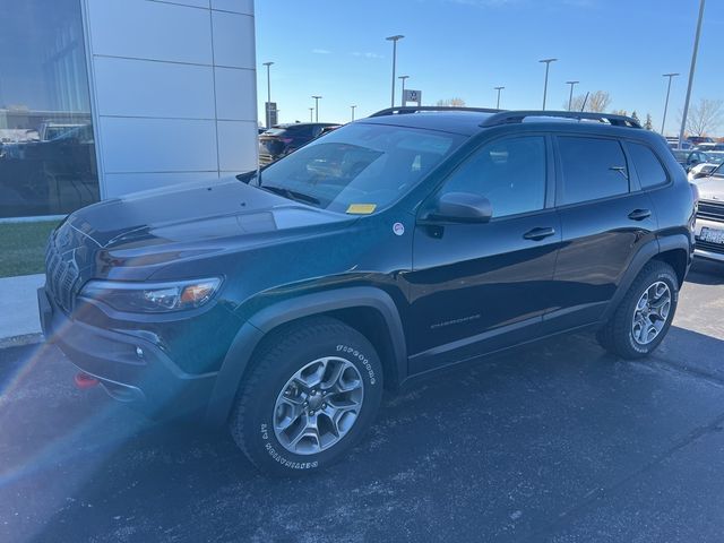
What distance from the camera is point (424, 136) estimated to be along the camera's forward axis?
3445mm

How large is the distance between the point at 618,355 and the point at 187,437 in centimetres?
340

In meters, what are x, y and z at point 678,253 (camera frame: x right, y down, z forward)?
(2.58, -0.14, 4.49)

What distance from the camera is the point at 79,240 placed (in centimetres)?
284

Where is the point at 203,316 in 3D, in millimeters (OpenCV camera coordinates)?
(-680, 191, 2352)

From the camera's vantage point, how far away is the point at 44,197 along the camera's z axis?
9.18m

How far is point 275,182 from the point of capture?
3719 mm

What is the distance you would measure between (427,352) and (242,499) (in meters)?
1.23

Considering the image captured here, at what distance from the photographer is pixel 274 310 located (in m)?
2.49

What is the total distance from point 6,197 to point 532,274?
882 cm

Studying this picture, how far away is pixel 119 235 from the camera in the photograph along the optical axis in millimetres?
2697

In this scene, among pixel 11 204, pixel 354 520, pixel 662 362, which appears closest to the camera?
pixel 354 520

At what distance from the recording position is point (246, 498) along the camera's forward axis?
268cm

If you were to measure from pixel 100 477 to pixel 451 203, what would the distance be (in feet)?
7.46

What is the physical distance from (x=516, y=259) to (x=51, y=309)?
2.62 m

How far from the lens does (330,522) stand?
8.34 ft

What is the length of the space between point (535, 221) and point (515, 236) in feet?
0.74

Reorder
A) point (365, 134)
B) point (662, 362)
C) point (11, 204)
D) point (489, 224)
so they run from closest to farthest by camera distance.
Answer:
point (489, 224) → point (365, 134) → point (662, 362) → point (11, 204)

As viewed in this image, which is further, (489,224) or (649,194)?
(649,194)

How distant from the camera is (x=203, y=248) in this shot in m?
2.46

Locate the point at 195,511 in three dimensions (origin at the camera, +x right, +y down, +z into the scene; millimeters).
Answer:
(-781, 1125, 2572)

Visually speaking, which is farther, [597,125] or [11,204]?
[11,204]

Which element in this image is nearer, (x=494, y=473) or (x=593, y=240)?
(x=494, y=473)
